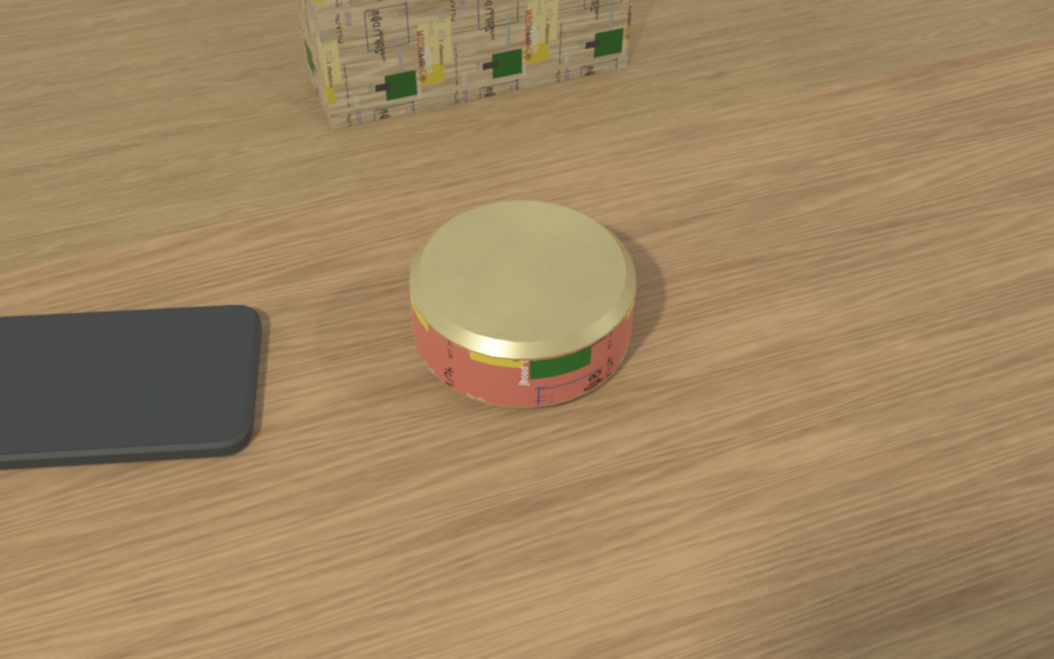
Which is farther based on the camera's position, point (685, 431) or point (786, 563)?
point (685, 431)

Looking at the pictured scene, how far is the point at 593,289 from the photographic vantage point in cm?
44.1

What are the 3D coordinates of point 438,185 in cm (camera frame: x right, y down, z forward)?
(-3.9, -6.4, 53.6)

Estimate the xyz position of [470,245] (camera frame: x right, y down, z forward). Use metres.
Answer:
(-0.021, -0.032, 0.457)

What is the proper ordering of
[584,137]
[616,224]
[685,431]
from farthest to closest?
[584,137] → [616,224] → [685,431]

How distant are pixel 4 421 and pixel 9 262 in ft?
3.922

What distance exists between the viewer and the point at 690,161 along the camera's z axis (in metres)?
0.550

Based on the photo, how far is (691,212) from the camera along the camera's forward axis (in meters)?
0.526

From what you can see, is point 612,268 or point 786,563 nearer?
point 786,563

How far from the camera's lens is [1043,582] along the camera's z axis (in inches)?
15.66

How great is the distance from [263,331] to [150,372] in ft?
0.155

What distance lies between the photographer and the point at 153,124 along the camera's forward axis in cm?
172.5

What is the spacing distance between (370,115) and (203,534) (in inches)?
54.04

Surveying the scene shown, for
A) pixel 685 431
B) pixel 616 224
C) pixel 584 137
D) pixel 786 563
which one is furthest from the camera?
pixel 584 137

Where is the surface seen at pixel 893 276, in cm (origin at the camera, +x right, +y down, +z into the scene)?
(15.2, -2.2, 49.9)

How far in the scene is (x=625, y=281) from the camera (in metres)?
0.445

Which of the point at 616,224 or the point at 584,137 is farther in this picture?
the point at 584,137

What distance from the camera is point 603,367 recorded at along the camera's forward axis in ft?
1.459

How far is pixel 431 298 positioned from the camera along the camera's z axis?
1.434 feet

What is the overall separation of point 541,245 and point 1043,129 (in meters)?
0.271

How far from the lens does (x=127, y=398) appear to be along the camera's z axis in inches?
17.24

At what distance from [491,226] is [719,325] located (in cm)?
9.9

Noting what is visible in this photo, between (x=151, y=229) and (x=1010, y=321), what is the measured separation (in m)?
1.291
